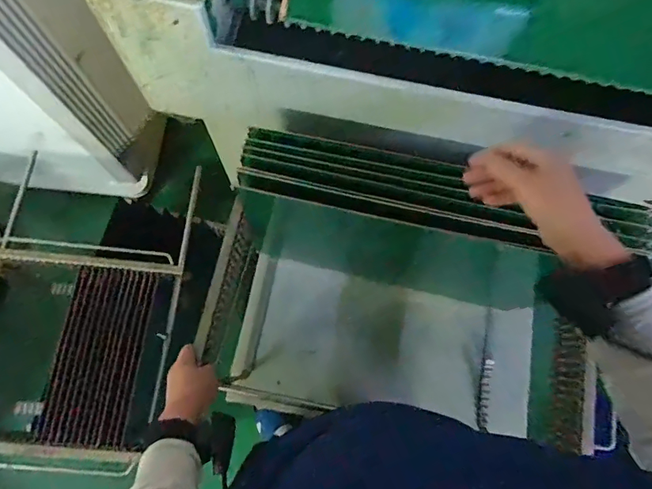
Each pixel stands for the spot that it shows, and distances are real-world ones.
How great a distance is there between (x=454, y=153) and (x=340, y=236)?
1.553ft

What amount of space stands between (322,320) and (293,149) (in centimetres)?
47.4

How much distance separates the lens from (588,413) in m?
0.691

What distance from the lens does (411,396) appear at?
3.146ft

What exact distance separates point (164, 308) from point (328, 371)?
0.374 meters

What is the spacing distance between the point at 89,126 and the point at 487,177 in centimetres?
96.6

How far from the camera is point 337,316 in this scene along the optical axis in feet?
3.282

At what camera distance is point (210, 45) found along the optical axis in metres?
0.545

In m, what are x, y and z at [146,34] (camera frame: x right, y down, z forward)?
(-0.225, -0.264, 0.553)

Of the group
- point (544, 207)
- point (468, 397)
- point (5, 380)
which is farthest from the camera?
point (5, 380)

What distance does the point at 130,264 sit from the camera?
0.956m

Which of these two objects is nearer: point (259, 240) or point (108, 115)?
point (259, 240)

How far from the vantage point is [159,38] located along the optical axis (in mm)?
555

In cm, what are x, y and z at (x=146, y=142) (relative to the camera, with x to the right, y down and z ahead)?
(-58.7, -33.3, 145.6)

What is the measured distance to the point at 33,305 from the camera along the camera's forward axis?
116.5cm

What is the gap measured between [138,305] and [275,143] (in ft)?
1.718

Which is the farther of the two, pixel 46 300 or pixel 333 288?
pixel 46 300

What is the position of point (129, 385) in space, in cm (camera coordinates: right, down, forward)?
(-39.6, 28.4, 91.6)

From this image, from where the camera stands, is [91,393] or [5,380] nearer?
[91,393]

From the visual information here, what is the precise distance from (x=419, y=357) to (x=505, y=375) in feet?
0.587

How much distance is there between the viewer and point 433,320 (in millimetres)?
977

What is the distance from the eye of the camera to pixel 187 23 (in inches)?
20.37

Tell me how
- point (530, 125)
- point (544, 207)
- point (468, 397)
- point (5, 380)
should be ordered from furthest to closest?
point (5, 380) > point (468, 397) > point (530, 125) > point (544, 207)
